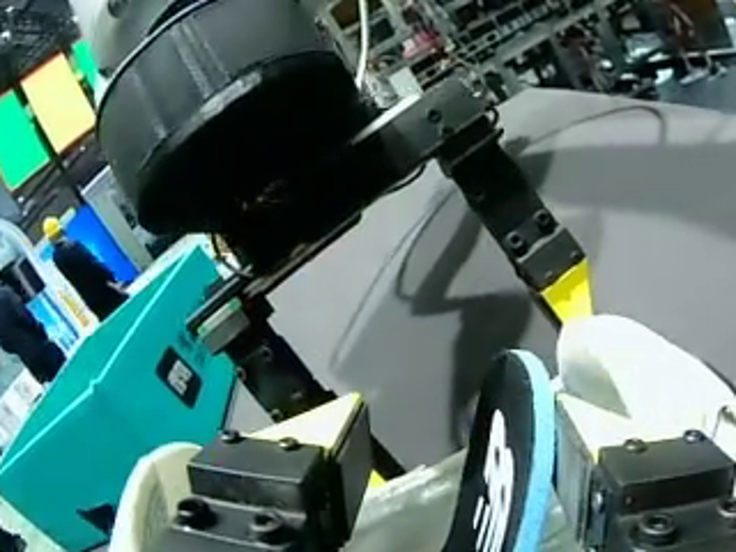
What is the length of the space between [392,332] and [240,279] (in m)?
0.279

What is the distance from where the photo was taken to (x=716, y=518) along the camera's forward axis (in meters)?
0.060

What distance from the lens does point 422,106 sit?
0.493 feet

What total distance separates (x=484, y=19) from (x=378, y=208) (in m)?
1.767

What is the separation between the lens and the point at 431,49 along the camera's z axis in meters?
2.116

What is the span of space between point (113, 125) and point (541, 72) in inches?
100.13

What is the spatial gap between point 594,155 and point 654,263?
0.721ft

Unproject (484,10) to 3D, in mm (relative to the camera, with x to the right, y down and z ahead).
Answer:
(515, -1283, 2057)

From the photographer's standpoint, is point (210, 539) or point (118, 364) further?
point (118, 364)

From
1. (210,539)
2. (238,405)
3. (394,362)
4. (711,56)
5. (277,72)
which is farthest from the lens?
(711,56)

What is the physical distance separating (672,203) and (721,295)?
0.396ft

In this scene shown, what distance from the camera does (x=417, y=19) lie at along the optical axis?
6.699 ft

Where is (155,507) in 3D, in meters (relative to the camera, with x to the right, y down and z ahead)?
(-0.059, 0.060, 0.109)

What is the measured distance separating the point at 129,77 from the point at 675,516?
0.140 m

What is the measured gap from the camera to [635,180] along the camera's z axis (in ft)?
1.230

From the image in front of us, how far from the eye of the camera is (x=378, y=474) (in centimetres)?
17.4

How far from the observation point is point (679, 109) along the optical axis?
0.417 metres

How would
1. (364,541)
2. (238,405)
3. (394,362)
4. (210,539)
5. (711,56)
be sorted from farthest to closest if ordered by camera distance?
1. (711,56)
2. (238,405)
3. (394,362)
4. (364,541)
5. (210,539)

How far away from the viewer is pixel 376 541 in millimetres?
152

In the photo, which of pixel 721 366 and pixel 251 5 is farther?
pixel 721 366

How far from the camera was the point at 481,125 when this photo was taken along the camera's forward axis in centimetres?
15.0

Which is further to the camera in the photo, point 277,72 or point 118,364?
point 118,364

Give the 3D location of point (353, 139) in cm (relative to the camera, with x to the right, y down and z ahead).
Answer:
(-0.6, -4.4, 15.5)
